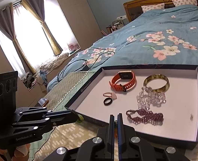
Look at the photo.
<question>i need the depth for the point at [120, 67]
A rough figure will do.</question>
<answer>0.3 m</answer>
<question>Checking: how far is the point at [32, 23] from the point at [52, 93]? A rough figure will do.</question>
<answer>2.4 m</answer>
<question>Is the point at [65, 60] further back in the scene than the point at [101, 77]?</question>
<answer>yes</answer>
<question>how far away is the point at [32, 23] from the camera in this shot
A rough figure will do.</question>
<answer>2.0 m</answer>
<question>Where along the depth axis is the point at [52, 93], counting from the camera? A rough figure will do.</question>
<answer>0.5 m</answer>
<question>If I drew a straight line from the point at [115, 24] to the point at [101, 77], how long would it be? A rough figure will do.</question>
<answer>2.4 m</answer>
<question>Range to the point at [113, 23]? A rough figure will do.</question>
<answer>2.5 m</answer>
